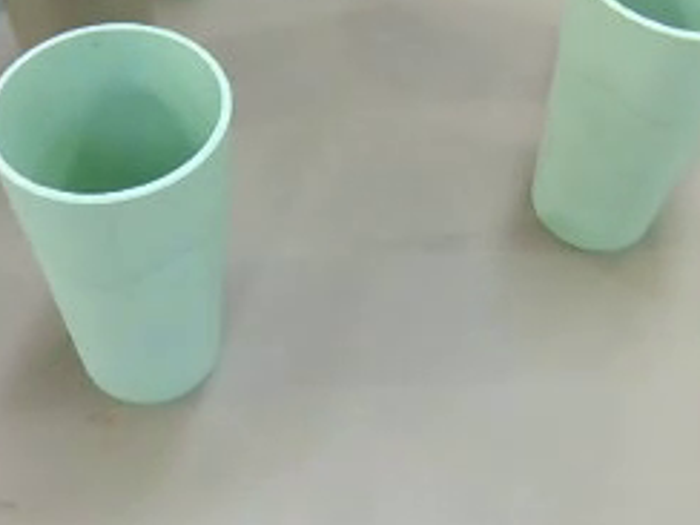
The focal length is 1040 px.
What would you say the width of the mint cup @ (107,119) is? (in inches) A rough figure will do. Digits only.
3
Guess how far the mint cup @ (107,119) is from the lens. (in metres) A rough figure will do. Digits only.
0.41
